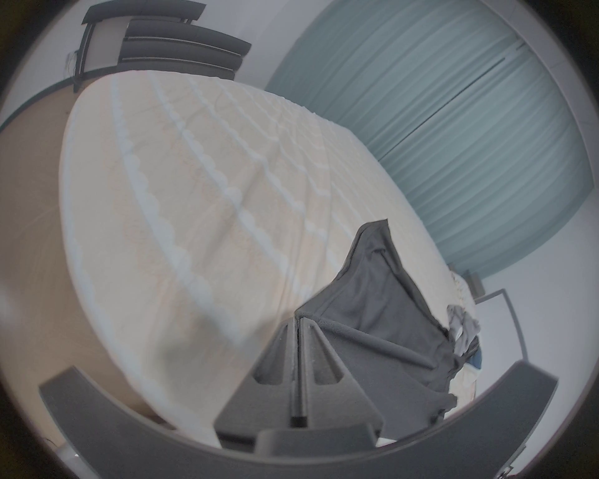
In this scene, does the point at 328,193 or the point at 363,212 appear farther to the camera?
the point at 363,212

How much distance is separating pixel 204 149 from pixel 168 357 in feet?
0.687

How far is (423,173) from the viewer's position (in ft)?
3.729

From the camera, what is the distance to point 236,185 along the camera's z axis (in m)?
0.168

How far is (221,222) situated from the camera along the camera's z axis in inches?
5.46

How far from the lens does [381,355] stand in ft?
0.546

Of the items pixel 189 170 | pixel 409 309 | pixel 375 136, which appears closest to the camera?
pixel 189 170

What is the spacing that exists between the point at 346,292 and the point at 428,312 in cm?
32.4

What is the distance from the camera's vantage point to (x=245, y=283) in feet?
0.422

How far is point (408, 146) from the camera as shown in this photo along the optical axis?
1.111 metres

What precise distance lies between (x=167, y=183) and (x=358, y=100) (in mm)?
1725

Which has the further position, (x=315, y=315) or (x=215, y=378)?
(x=315, y=315)

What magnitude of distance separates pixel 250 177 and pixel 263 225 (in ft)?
0.222

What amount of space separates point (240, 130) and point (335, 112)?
5.183 ft

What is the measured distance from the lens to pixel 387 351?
0.170m

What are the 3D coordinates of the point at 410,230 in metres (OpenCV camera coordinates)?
(0.455, -0.035, 0.582)

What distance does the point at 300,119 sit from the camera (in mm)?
432

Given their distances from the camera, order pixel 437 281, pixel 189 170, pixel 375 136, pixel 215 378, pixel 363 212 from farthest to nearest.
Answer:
pixel 375 136 > pixel 437 281 > pixel 363 212 > pixel 189 170 > pixel 215 378

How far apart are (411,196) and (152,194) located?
5.521ft

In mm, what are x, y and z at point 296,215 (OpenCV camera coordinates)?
(-3, -30, 202)

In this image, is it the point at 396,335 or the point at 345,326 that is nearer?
the point at 345,326

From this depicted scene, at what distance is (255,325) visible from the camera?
0.117 meters

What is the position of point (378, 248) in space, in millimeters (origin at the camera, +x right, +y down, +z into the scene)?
(150, 18, 284)
